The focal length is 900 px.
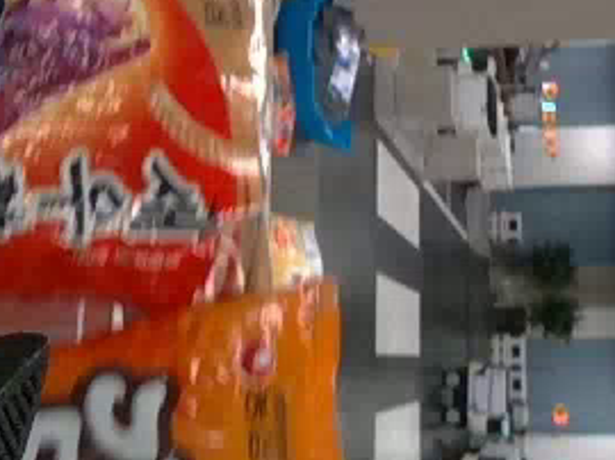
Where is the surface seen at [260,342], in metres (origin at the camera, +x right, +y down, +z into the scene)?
(-0.016, 0.039, 0.331)

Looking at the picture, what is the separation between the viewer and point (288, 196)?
161.6 centimetres

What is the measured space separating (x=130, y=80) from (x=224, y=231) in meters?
0.07

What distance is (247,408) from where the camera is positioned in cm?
32.3

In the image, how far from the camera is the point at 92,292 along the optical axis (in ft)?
1.09

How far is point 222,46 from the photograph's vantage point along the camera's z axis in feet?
1.14

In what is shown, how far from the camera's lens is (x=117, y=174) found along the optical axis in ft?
1.05

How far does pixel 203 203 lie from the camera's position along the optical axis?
1.100 ft

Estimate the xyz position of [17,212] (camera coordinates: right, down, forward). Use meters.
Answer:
(-0.096, -0.007, 0.312)

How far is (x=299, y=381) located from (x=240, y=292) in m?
0.04

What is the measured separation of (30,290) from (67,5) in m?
0.10

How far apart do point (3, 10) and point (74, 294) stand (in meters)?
0.10

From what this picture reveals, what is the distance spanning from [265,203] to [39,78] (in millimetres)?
97

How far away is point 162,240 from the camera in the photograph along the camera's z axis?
1.080ft

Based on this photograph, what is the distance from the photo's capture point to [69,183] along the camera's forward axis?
12.44 inches

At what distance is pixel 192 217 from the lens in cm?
33.4

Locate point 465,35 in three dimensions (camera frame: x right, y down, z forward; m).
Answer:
(0.407, -0.503, 2.255)

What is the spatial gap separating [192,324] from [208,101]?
0.269 ft
